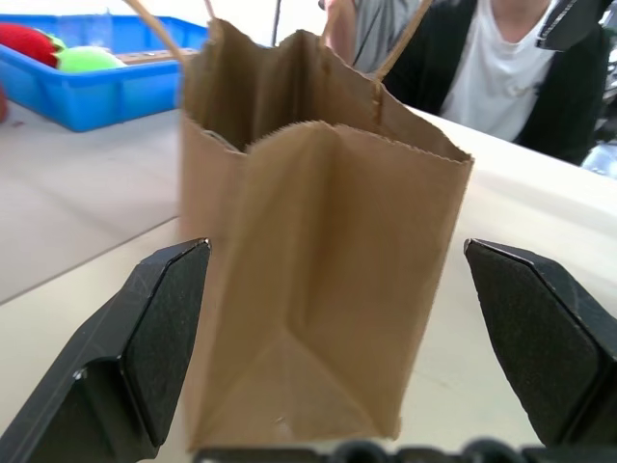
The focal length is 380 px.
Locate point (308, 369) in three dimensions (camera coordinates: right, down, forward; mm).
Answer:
(1, 67, 186)

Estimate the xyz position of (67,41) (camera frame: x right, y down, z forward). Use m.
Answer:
(-0.302, -0.240, 0.473)

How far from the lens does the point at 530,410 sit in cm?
7.6

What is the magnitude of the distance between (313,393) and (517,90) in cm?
92.1

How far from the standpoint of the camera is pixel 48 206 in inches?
11.35

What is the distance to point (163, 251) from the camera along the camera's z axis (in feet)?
0.28

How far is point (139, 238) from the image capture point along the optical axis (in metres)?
0.28

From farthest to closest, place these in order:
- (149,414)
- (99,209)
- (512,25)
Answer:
1. (512,25)
2. (99,209)
3. (149,414)

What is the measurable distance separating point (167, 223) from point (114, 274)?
6.5cm

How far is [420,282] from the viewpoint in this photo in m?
0.13

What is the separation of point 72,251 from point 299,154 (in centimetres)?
20.7

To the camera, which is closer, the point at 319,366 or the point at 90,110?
the point at 319,366

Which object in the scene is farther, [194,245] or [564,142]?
[564,142]

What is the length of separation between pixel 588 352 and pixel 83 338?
0.08m

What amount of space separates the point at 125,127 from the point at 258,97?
0.28 metres

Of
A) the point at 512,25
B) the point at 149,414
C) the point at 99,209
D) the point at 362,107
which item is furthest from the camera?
the point at 512,25

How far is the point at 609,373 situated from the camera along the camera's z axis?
0.06 metres

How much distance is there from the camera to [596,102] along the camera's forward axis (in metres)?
0.85

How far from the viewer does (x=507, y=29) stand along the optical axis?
830 mm

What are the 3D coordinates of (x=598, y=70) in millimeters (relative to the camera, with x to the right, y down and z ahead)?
(640, -356, 823)

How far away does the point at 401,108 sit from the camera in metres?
0.15

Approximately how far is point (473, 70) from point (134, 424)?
3.248 ft
